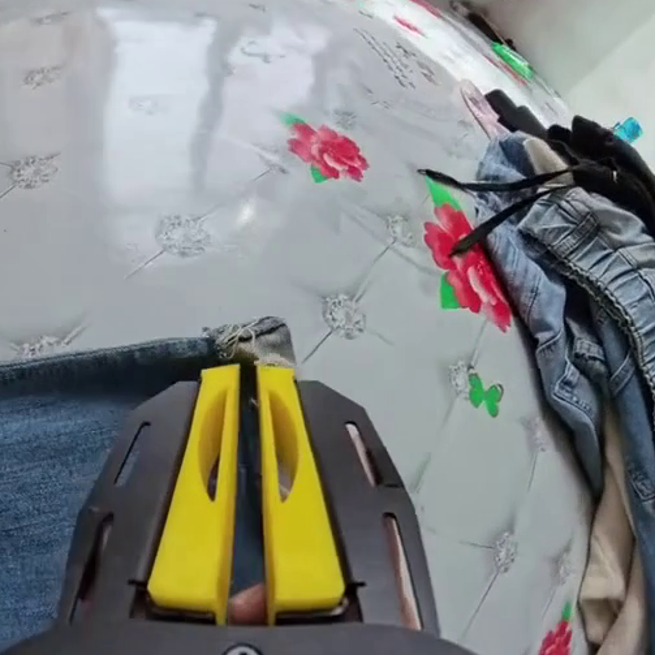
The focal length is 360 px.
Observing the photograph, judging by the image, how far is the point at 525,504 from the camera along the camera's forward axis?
0.39 metres

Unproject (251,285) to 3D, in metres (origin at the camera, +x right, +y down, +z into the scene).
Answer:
(-0.065, -0.037, 0.318)

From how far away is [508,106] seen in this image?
847 mm

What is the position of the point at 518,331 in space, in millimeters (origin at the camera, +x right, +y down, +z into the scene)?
(278, -2, 507)

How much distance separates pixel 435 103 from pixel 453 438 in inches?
27.53

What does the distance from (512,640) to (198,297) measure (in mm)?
522

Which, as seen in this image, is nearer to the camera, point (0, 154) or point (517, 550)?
point (0, 154)

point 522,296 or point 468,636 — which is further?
point 522,296

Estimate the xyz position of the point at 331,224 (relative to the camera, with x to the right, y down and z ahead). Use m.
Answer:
(0.007, -0.111, 0.396)

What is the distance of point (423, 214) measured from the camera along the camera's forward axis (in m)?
0.49

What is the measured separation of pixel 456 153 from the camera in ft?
2.12

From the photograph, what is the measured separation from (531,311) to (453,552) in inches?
12.94

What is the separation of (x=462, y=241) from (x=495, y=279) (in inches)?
2.93

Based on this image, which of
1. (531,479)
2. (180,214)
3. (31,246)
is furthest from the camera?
(531,479)

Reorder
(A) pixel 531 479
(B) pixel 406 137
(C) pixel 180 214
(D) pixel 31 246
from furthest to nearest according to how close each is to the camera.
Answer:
(B) pixel 406 137 > (A) pixel 531 479 > (C) pixel 180 214 > (D) pixel 31 246

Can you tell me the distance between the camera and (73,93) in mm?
317

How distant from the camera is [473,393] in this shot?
15.95 inches

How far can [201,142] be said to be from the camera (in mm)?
362

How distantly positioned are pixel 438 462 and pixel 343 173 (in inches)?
13.59

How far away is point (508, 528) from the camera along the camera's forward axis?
0.36m

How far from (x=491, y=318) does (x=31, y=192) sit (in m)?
0.54

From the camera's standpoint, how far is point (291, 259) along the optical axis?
35.0 centimetres

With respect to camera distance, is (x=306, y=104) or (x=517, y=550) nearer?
(x=517, y=550)
